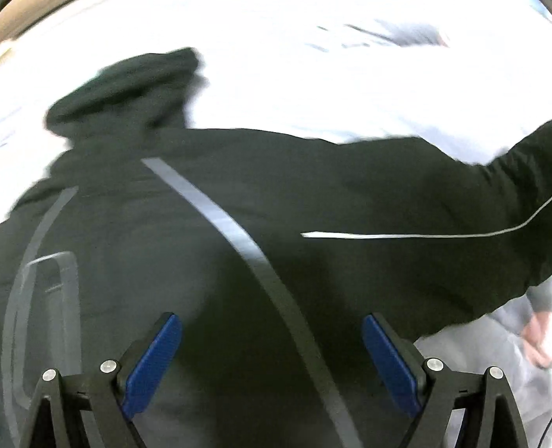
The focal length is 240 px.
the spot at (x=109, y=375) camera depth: 2 inches
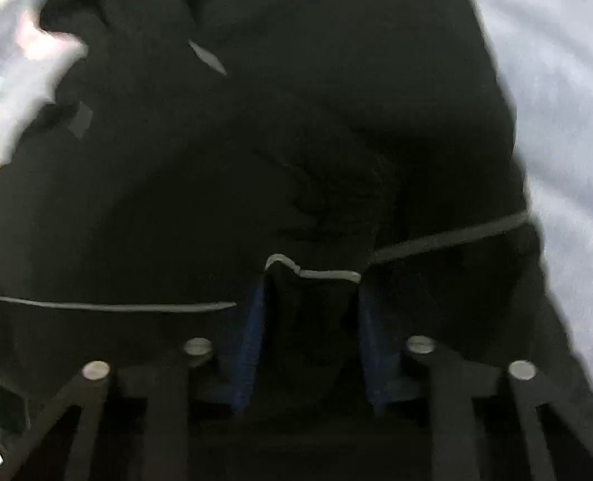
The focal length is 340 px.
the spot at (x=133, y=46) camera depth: 8 inches
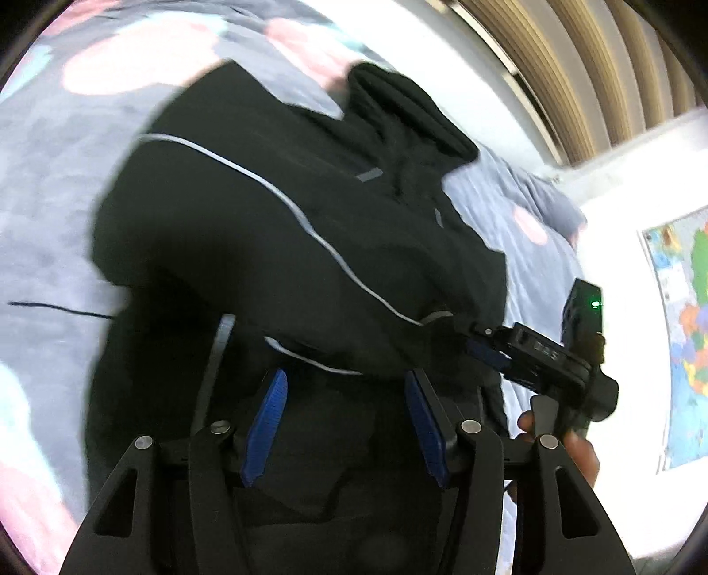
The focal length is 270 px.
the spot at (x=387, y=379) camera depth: 10 inches
